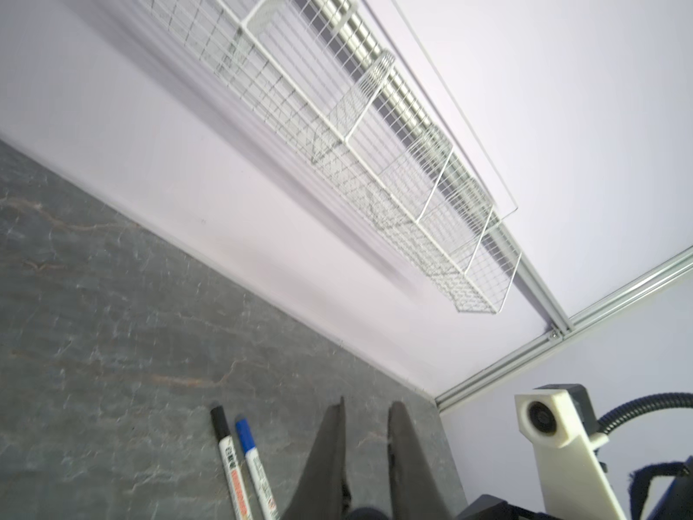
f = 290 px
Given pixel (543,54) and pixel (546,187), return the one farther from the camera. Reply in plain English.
That's pixel (546,187).

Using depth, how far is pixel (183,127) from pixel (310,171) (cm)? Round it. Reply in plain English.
Approximately 18 centimeters.

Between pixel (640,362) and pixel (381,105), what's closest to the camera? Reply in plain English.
Looks like pixel (381,105).

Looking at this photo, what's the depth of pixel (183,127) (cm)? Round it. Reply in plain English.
That's 40 centimeters.

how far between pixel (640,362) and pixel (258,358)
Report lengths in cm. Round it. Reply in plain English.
Best guess: 81 centimeters.

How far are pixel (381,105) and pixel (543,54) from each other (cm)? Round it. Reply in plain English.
Approximately 22 centimeters.

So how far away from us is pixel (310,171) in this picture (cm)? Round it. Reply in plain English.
The camera is 46 centimeters from pixel (310,171).

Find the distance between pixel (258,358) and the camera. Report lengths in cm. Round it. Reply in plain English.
It's about 45 centimeters away.

